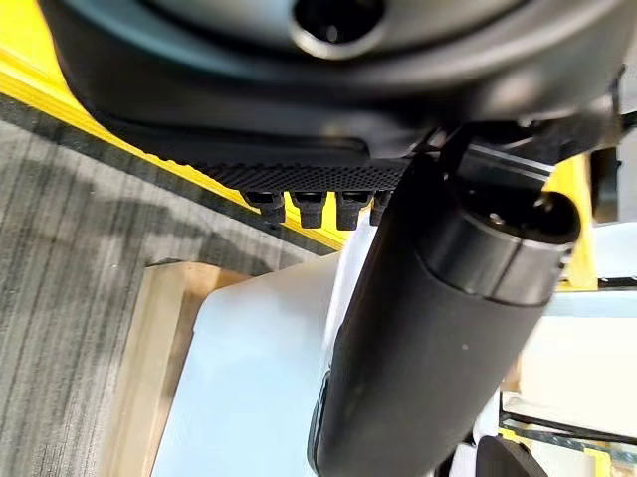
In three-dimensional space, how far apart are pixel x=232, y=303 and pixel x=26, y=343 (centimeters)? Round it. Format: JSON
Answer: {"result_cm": 33}
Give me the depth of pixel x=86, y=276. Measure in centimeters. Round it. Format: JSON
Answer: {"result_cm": 48}
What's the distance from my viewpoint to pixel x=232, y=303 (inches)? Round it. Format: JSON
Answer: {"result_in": 15}
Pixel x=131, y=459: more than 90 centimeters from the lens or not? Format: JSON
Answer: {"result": false}
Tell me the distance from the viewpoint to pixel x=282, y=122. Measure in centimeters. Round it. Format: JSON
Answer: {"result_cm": 5}
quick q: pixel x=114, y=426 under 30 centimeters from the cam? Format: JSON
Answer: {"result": false}
